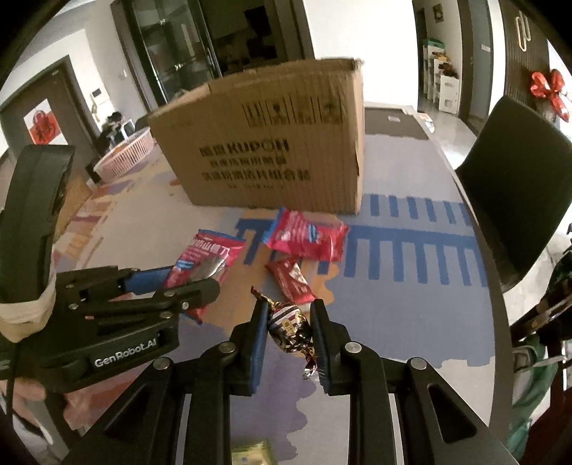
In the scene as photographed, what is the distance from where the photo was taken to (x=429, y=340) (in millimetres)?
137

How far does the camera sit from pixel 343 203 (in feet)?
0.719

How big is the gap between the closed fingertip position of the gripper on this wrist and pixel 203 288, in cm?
6.0

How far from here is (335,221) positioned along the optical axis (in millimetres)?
231

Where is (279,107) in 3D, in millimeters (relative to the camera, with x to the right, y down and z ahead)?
(-8, -111, 151)

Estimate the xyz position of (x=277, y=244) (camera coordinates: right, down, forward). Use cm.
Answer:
(-1.0, -0.2, 18.9)

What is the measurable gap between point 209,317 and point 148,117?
0.767 ft

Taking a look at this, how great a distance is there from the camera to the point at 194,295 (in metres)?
0.129

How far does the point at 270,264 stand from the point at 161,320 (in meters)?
0.119

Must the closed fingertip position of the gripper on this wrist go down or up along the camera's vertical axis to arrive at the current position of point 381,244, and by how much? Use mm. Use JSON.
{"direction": "up", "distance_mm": 39}

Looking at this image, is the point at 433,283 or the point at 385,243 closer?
the point at 433,283

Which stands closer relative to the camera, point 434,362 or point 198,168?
point 434,362

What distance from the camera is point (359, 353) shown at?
0.073 meters

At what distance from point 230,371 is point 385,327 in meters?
0.131

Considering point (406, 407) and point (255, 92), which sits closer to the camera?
point (406, 407)

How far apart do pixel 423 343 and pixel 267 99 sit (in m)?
0.228

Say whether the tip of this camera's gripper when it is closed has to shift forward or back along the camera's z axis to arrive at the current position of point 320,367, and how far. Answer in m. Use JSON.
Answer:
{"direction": "back", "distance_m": 0.050}

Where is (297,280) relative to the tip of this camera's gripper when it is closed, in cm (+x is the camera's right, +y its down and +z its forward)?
(0.6, -0.9, 4.7)

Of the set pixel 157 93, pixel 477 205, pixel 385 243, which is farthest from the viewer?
pixel 157 93

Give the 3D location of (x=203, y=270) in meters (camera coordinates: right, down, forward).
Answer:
(-0.066, 0.018, 0.160)

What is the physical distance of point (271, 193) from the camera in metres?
0.239

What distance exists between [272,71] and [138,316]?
0.317m

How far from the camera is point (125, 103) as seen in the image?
1.359 metres

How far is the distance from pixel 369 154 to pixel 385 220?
0.146m

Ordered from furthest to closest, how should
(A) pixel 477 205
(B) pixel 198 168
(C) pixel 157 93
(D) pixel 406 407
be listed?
(C) pixel 157 93 → (A) pixel 477 205 → (B) pixel 198 168 → (D) pixel 406 407

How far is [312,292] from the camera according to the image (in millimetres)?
187

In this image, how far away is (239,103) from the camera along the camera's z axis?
0.155m
